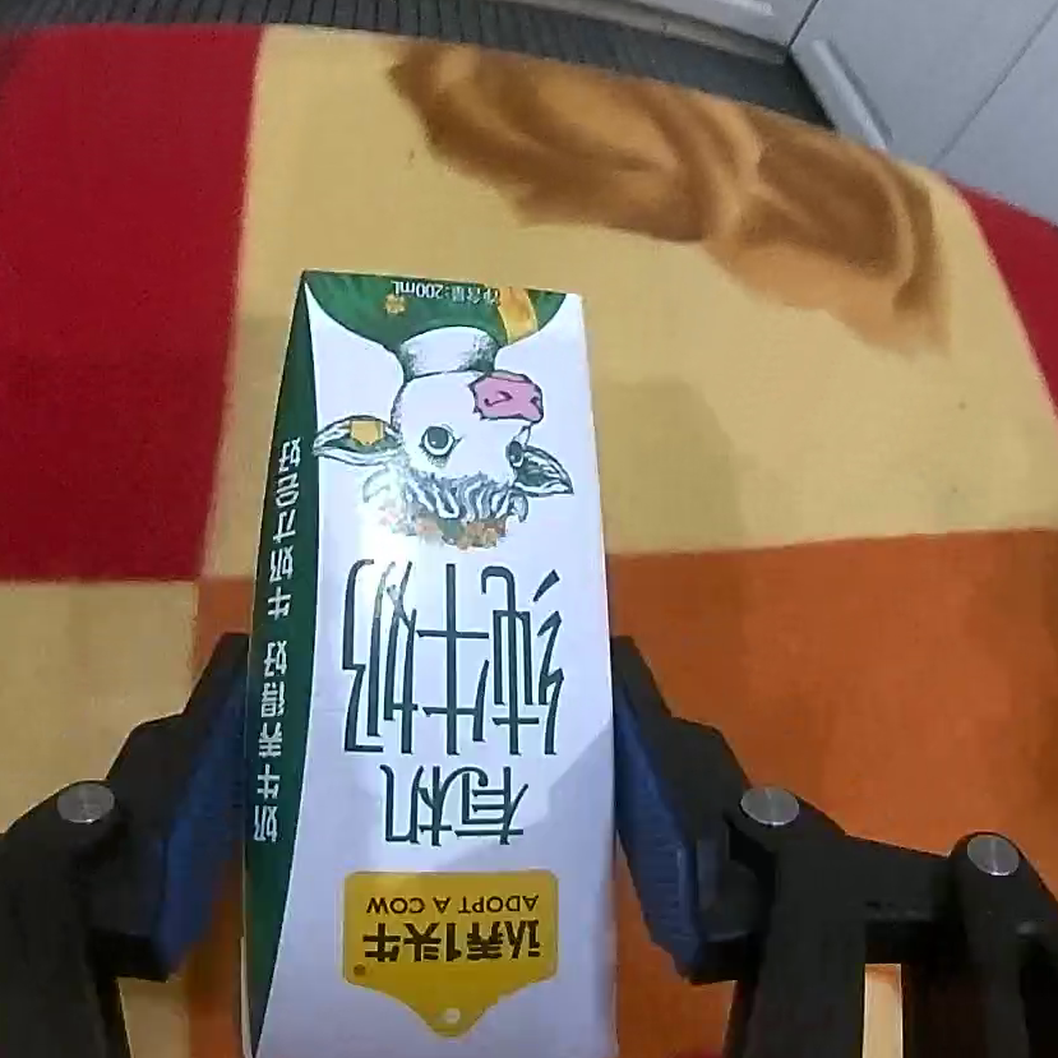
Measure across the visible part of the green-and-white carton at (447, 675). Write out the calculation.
Physical size ≈ 4.8 cm
Edges: (250, 675), (608, 675)
Size in the image = 608 − 250 = 358 px
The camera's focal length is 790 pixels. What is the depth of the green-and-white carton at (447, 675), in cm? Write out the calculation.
Depth = focal length × physical size ÷ size in the image = 790 × 4.8 ÷ 358 = 10.6 cm
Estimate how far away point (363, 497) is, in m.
0.107
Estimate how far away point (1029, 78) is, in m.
0.670
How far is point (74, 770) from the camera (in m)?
0.116
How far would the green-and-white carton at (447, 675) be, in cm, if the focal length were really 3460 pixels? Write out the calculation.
Depth = focal length × physical size ÷ size in the image = 3460 × 4.8 ÷ 358 = 46.4 cm
